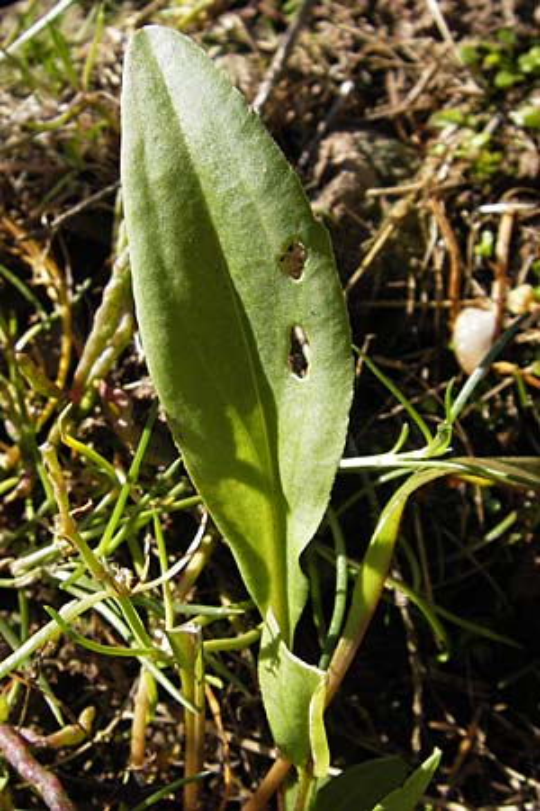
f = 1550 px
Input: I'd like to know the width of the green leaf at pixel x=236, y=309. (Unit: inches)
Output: ~0.9 inches
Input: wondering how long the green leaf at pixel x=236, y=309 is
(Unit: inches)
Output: ~2.7 inches
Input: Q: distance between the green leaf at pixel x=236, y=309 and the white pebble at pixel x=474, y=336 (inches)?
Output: ~1.8 inches
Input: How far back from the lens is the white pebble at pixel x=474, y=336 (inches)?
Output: ~8.1 inches
